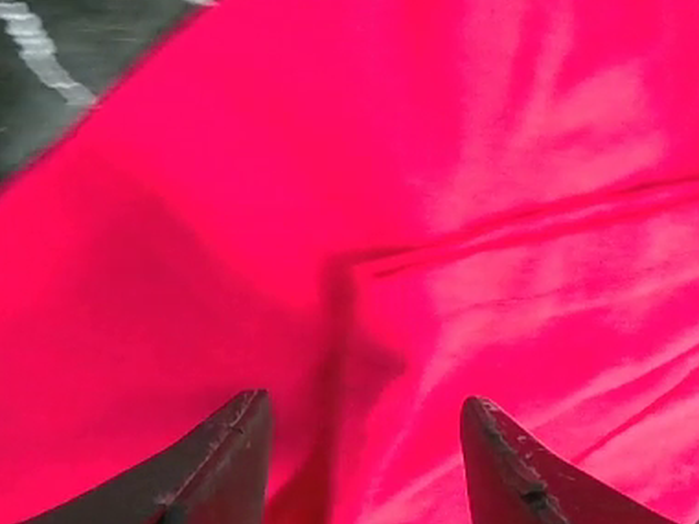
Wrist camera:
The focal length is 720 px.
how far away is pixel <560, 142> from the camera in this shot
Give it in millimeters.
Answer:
182 millimeters
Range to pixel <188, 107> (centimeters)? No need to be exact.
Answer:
15 centimeters
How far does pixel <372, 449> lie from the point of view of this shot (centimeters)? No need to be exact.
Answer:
16 centimeters
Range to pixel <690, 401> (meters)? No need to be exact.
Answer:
0.23 meters
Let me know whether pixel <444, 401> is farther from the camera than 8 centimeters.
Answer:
yes
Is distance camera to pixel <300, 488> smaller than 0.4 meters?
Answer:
yes
